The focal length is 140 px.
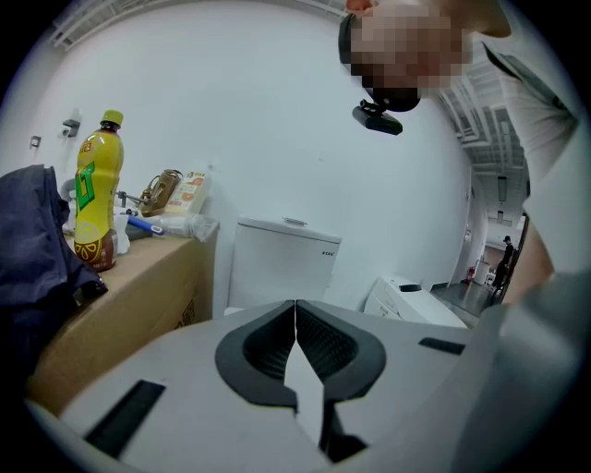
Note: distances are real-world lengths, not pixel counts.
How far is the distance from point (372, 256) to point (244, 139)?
901 mm

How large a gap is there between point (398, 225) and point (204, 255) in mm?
1047

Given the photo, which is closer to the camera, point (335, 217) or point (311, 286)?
point (311, 286)

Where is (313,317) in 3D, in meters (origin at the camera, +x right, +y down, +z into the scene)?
(0.011, 0.053, 0.081)

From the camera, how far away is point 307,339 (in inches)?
3.44

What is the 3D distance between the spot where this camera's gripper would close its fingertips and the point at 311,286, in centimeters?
38.5

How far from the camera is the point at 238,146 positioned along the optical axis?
50.5 centimetres

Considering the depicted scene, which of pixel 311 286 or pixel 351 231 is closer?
pixel 311 286

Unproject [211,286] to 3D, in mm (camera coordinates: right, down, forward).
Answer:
(-369, 228, 538)

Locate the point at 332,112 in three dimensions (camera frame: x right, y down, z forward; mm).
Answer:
(191, -635, 570)

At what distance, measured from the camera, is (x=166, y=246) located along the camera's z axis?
0.21 meters

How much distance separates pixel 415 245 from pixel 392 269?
0.29 m

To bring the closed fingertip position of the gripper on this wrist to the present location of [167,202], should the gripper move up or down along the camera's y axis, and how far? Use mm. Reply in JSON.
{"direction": "up", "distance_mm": 148}

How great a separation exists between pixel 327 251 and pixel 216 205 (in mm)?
473

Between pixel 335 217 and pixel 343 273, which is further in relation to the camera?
pixel 343 273

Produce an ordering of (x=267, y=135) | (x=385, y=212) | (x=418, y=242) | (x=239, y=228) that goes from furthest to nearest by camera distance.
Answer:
(x=418, y=242), (x=385, y=212), (x=267, y=135), (x=239, y=228)

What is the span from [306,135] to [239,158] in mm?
319

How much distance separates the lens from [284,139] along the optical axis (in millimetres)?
546

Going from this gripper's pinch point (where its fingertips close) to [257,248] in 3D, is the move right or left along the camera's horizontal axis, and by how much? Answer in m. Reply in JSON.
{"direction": "left", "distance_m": 0.121}

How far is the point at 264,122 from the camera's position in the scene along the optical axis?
0.51m

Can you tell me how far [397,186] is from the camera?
73.8 cm

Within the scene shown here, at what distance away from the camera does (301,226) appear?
1.430 ft

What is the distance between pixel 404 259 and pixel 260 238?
1.01 m

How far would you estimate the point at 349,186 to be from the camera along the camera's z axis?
0.66m

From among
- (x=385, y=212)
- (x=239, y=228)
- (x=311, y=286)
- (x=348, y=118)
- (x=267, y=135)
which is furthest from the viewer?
(x=385, y=212)

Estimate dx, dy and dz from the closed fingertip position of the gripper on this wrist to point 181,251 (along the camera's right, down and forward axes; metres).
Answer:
(-0.240, -0.019, 0.125)

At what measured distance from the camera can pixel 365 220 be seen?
710mm
